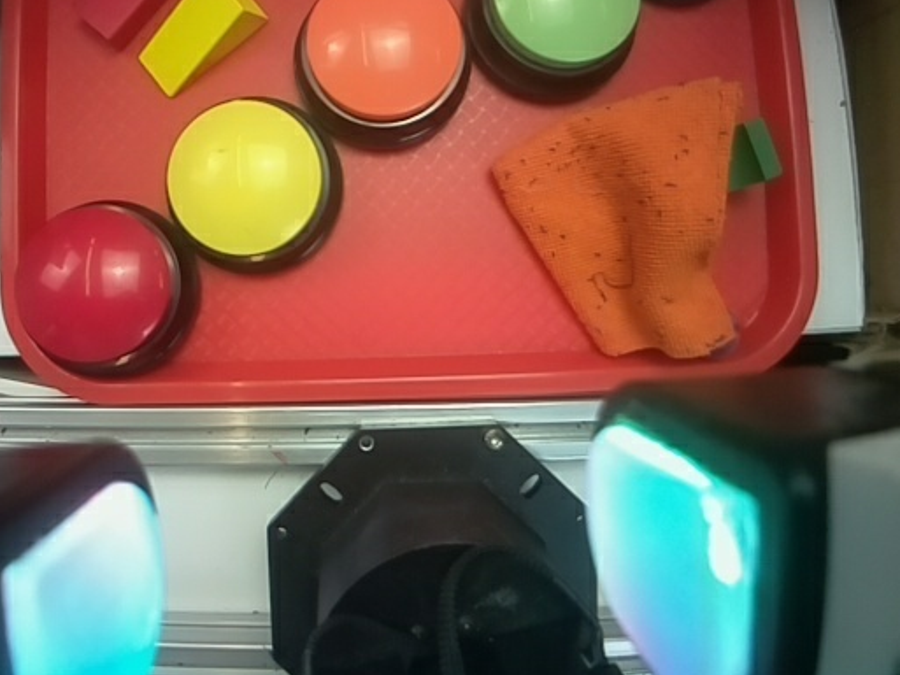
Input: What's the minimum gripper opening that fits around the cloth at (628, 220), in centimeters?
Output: Maybe 9.4 centimeters.
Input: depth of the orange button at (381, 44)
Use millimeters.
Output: It's roughly 261 millimeters from the lens.
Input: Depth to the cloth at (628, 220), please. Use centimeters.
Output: Looks like 26.0 centimeters.
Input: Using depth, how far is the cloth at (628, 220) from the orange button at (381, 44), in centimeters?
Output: It's about 13.8 centimeters.
